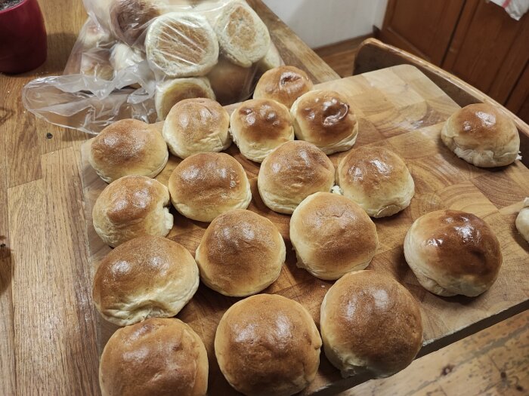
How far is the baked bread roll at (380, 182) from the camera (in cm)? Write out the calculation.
Endpoints: (337, 181), (414, 181)
Actual span ~ 8.1 cm
Span in the image = 414 - 337 = 77 px
Focal length ~ 390 px
Distance = focal length * actual span / span in the image = 390 * 8.1 / 77 = 41.0 cm
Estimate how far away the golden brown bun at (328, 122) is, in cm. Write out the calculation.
Endpoints: (292, 122), (357, 122)
Actual span ~ 7.7 cm
Span in the image = 357 - 292 = 65 px
Distance = focal length * actual span / span in the image = 390 * 7.7 / 65 = 46.2 cm
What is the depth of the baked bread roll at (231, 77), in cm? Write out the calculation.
Endpoints: (222, 56), (222, 104)
Actual span ~ 6.8 cm
Span in the image = 104 - 56 = 48 px
Distance = focal length * actual span / span in the image = 390 * 6.8 / 48 = 55.2 cm
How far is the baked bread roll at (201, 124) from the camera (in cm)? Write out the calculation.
Endpoints: (162, 129), (229, 129)
Actual span ~ 7.7 cm
Span in the image = 229 - 162 = 67 px
Distance = focal length * actual span / span in the image = 390 * 7.7 / 67 = 44.8 cm
